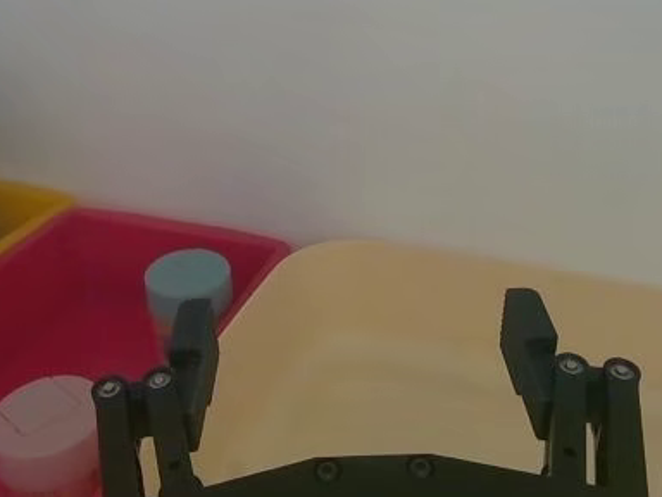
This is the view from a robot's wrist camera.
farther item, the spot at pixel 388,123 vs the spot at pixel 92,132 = the spot at pixel 92,132
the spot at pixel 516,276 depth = 41.2 cm
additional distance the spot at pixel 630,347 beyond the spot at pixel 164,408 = 26.4 cm
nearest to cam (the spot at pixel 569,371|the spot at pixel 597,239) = the spot at pixel 569,371
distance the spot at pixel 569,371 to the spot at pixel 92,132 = 42.3 cm
